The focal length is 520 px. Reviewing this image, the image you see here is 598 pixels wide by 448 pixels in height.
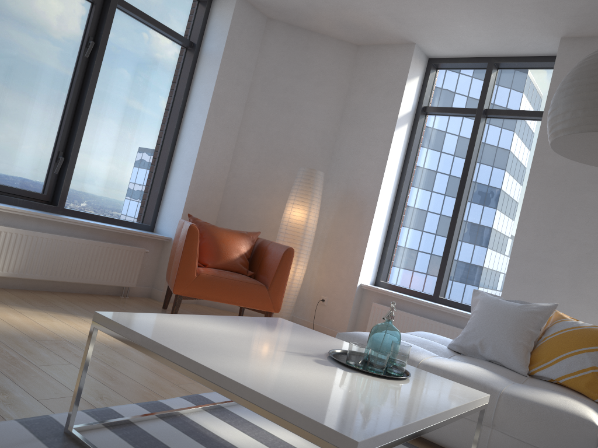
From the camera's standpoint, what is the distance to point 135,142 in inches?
191

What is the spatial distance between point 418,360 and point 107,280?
2.84m

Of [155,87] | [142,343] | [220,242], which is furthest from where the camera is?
[155,87]

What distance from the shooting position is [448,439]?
248 cm

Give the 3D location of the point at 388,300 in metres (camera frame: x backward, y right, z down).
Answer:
(-4.92, 0.85, 0.72)

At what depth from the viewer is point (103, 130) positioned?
4.58 m

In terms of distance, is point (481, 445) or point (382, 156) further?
point (382, 156)

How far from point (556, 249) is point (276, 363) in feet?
10.2

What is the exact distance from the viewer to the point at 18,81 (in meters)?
3.96

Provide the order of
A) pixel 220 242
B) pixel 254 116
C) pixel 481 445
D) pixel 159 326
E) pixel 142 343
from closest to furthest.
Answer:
pixel 142 343
pixel 159 326
pixel 481 445
pixel 220 242
pixel 254 116

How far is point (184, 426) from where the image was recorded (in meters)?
2.11

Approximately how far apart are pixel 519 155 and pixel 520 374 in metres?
2.52

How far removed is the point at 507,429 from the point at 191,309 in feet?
10.3

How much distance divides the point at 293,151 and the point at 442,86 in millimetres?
1673

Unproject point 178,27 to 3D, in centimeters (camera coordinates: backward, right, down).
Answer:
(-502, -116, -191)

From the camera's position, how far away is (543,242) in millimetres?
4085

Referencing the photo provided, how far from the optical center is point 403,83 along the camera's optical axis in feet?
16.6

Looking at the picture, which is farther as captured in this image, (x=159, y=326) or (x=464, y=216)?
(x=464, y=216)

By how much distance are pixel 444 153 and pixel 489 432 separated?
331cm

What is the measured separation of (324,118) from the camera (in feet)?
17.6

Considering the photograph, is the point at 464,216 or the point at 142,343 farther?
the point at 464,216

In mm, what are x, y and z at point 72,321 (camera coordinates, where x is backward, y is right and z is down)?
(-3366, -1475, 632)

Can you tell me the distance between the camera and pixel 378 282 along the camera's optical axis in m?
5.22
